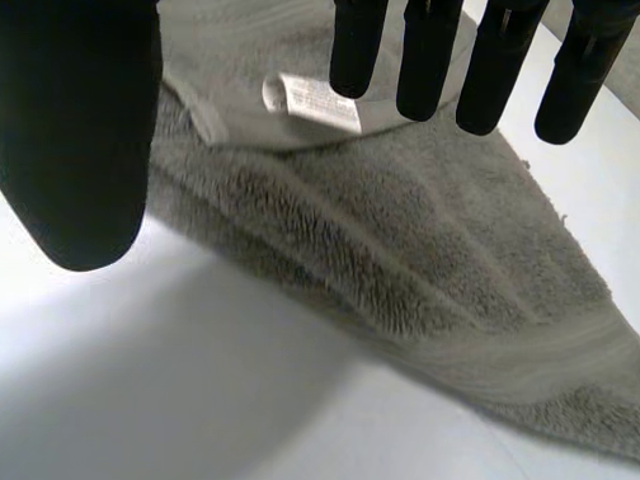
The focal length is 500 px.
The camera is separated from the point at (405, 431) by 8 inches.
Of the point at (613, 207) and the point at (132, 329), the one nearer the lens is the point at (132, 329).
The camera sees the point at (518, 385) at a depth of 9 inches.
The camera is separated from the point at (560, 450) by 9 inches.
From the viewpoint of this photo, the point at (385, 375) is 8 inches away.
The camera sees the point at (371, 453) at a depth of 7 inches.
